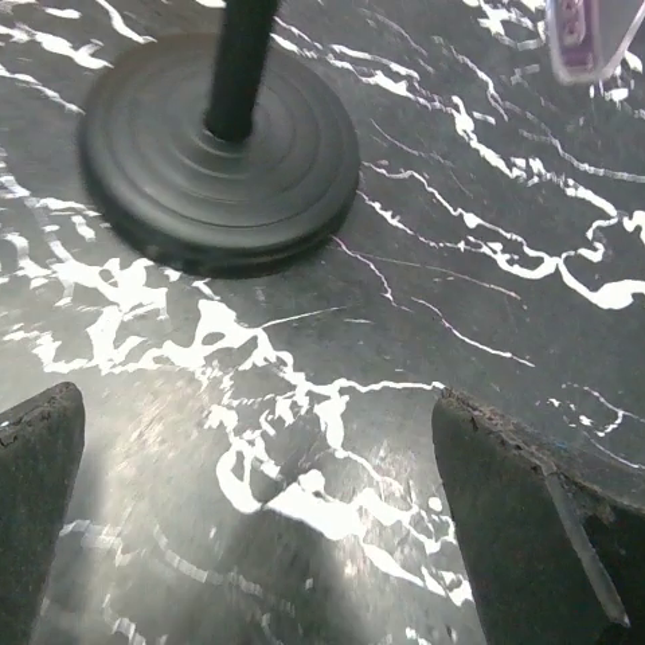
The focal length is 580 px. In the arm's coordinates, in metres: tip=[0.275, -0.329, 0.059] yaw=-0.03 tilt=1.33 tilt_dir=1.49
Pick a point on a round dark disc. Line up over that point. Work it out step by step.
Round dark disc: at (219, 207)
Going straight down, the gripper lands at: (230, 443)
Error right in the picture ≈ -0.008 m
Error up in the picture ≈ 0.083 m
Picture right, in the arm's axes = (cos(yaw), sin(yaw)) = (cos(-0.03), sin(-0.03)) = (1.000, -0.030)
Picture up, in the arm's axes = (-sin(yaw), cos(yaw)) = (0.030, 1.000)
Move = error right × picture right + error up × picture up = -0.008 × (1.000, -0.030) + 0.083 × (0.030, 1.000) = (-0.006, 0.083) m
Goal = tip + move = (0.275, -0.329) + (-0.006, 0.083) = (0.269, -0.246) m
Length of the move = √((-0.006)² + 0.083²) = 0.083 m
Lined up to begin with (within 0.02 m)? 0.083 ≥ 0.02, so no
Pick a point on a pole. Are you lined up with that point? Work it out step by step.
Pole: at (242, 30)
Going straight down, the gripper lands at: (230, 443)
Error right in the picture ≈ -0.008 m (measured parallel to the ground, though from here the point appears right of the landing spot)
Error up in the picture ≈ 0.115 m
Picture right, in the arm's axes = (cos(yaw), sin(yaw)) = (cos(-0.03), sin(-0.03)) = (1.000, -0.030)
Picture up, in the arm's axes = (-sin(yaw), cos(yaw)) = (0.030, 1.000)
Move = error right × picture right + error up × picture up = -0.008 × (1.000, -0.030) + 0.115 × (0.030, 1.000) = (-0.005, 0.115) m
Goal = tip + move = (0.275, -0.329) + (-0.005, 0.115) = (0.270, -0.214) m
Length of the move = √((-0.005)² + 0.115²) = 0.115 m
Lined up (within 0.02 m)? 0.115 ≥ 0.02, so no
